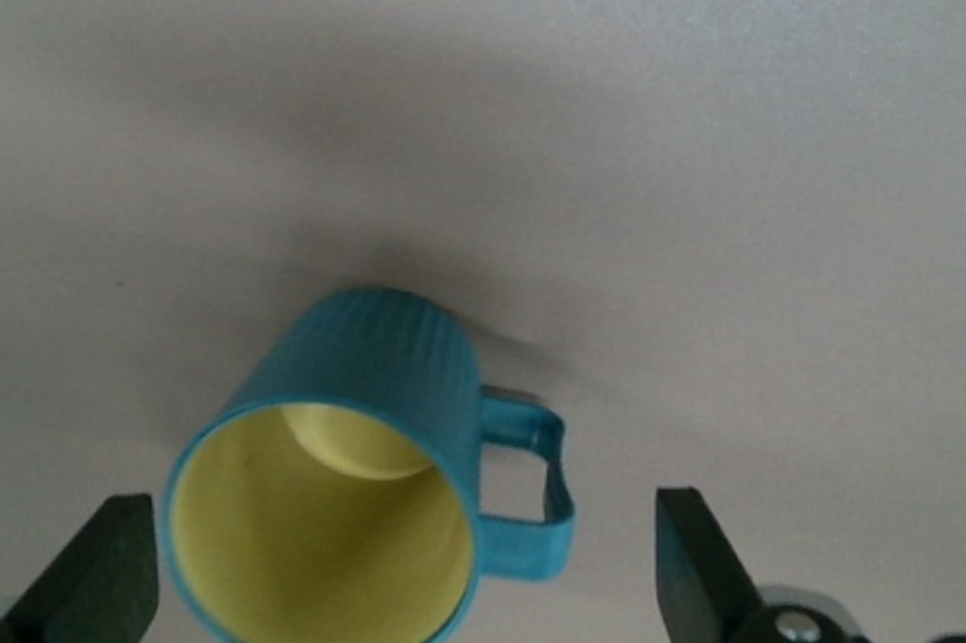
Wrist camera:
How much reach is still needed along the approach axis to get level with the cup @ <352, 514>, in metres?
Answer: 0.118m
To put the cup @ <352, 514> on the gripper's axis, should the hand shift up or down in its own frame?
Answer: down
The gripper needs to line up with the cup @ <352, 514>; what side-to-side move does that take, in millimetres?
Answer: 25mm to the left
